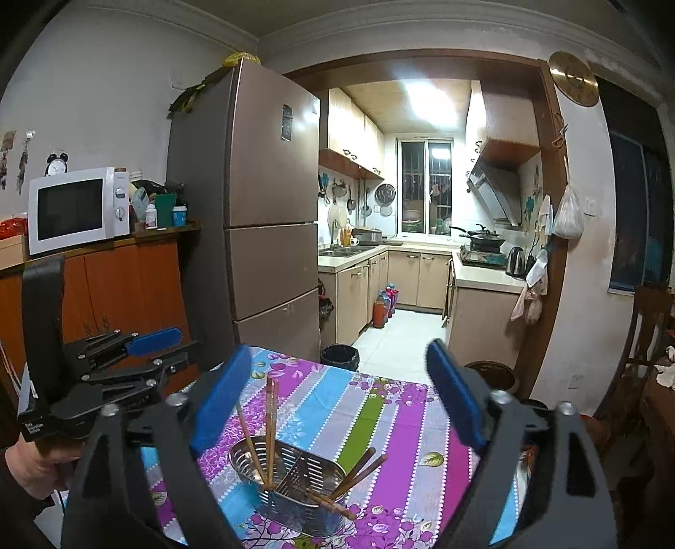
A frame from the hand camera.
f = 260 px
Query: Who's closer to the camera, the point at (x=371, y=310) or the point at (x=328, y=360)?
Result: the point at (x=328, y=360)
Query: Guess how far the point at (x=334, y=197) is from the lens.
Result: 2.79m
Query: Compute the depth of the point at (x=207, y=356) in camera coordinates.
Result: 1.11m
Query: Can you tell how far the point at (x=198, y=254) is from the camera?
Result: 0.97m
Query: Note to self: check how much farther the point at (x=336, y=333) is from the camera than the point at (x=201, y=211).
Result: 0.99m
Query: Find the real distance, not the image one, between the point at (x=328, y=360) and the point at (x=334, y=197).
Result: 1.81m
